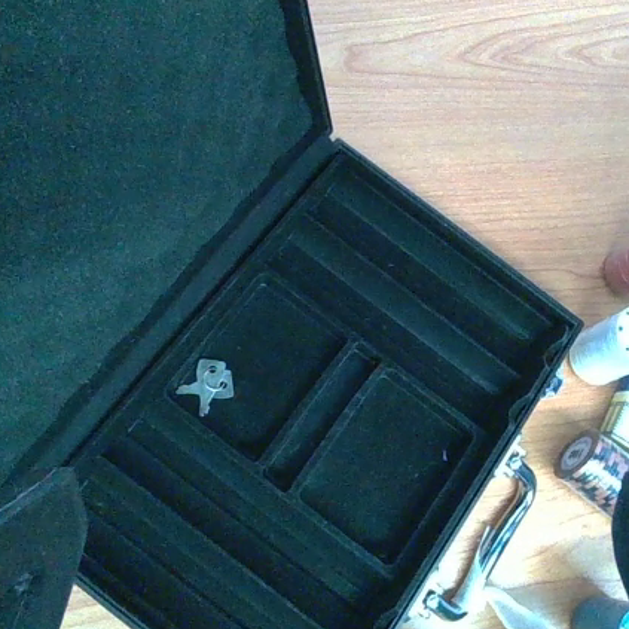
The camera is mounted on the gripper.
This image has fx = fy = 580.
If I poke the lid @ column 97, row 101 on its left side, will it slide toward the centre of the photo?

Yes

From which side should air be blown at the lid to move it away from the photo's middle, right or left?

Right

